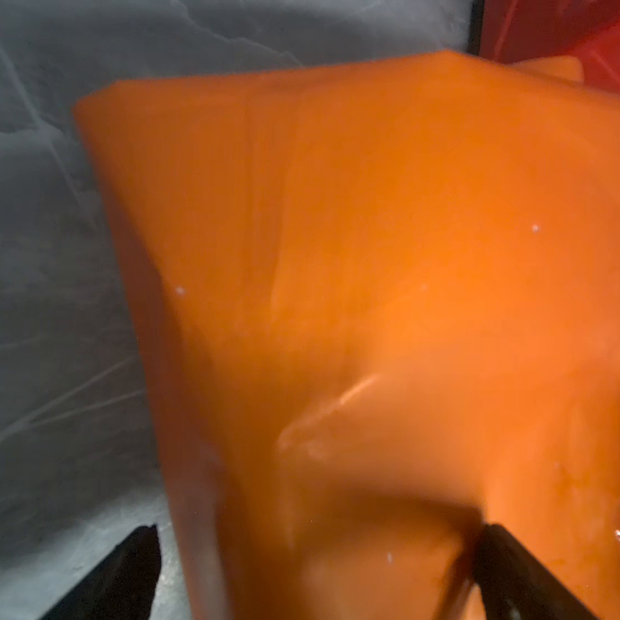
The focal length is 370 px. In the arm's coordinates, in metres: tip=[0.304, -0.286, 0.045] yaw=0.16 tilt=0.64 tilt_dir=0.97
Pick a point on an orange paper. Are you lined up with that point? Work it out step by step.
Orange paper: at (391, 234)
Spot straight below the gripper: (318, 552)
Offset right in the image: about 0.000 m
Offset up in the image: about 0.069 m
Image right, in the arm's axes = (cos(yaw), sin(yaw)) = (cos(0.16), sin(0.16)) = (0.987, 0.159)
Image up, in the arm's axes = (-sin(yaw), cos(yaw)) = (-0.159, 0.987)
Move = offset right * image right + offset up * image up = 0.000 * (0.987, 0.159) + 0.069 * (-0.159, 0.987) = (-0.011, 0.068) m
Goal = tip + move = (0.304, -0.286) + (-0.011, 0.068) = (0.293, -0.218) m
Length of the move = sqrt((-0.011)^2 + 0.068^2) = 0.069 m
Lined up (within 0.02 m)? 0.069 >= 0.02, so no
